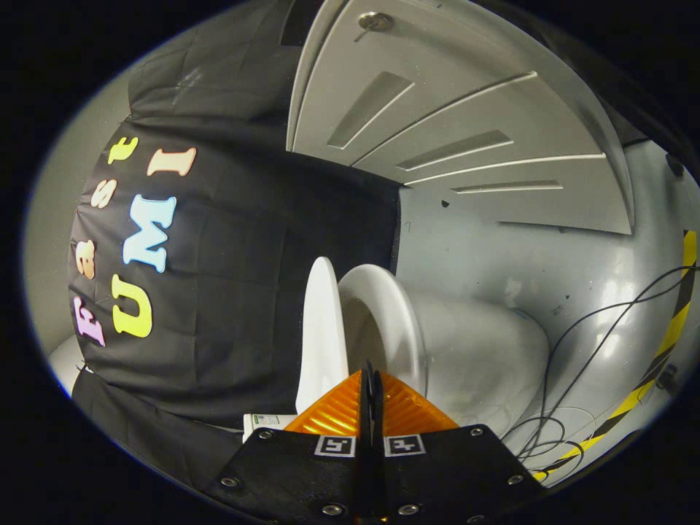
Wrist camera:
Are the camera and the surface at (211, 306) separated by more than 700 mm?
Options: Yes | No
Yes

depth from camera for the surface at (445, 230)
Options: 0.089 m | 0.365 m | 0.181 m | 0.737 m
0.737 m

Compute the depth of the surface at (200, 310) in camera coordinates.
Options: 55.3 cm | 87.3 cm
87.3 cm

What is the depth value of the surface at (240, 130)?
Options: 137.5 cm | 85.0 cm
85.0 cm

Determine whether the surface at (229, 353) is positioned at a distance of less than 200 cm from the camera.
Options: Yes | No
Yes

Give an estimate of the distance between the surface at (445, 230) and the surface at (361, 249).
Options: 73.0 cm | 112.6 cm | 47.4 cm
47.4 cm

